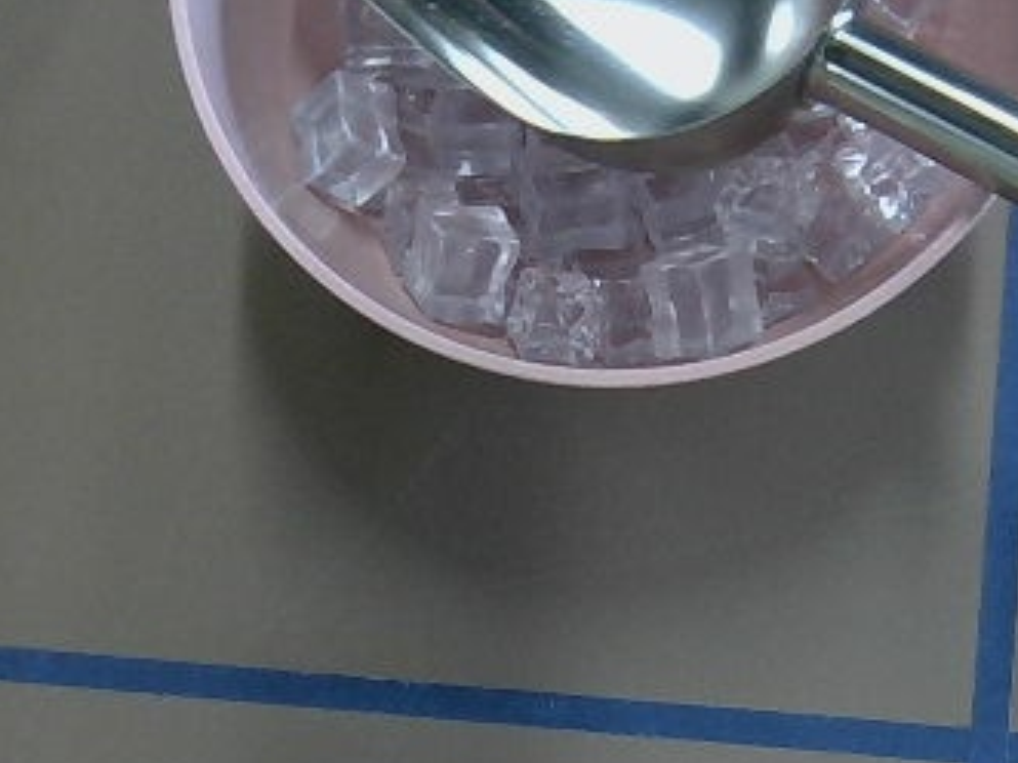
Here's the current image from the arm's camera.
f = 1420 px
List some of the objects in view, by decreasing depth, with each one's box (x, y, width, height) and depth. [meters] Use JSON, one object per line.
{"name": "clear ice cube", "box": [421, 83, 105, 95], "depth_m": 0.359}
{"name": "clear ice cube", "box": [520, 129, 83, 49], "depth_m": 0.358}
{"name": "clear ice cube", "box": [520, 160, 123, 105], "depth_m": 0.356}
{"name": "clear ice cube", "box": [375, 169, 83, 102], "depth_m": 0.354}
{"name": "clear ice cube", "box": [292, 68, 114, 141], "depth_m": 0.354}
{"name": "clear ice cube", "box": [507, 265, 99, 101], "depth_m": 0.353}
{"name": "clear ice cube", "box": [403, 194, 117, 138], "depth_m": 0.353}
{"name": "clear ice cube", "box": [594, 271, 64, 98], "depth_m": 0.350}
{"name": "clear ice cube", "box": [778, 105, 65, 55], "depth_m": 0.349}
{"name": "clear ice cube", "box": [634, 169, 86, 77], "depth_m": 0.346}
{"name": "clear ice cube", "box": [640, 240, 123, 123], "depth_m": 0.346}
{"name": "clear ice cube", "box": [717, 154, 95, 95], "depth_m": 0.345}
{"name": "clear ice cube", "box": [800, 166, 101, 117], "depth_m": 0.343}
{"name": "clear ice cube", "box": [754, 246, 70, 80], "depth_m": 0.343}
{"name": "clear ice cube", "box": [833, 120, 127, 111], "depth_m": 0.343}

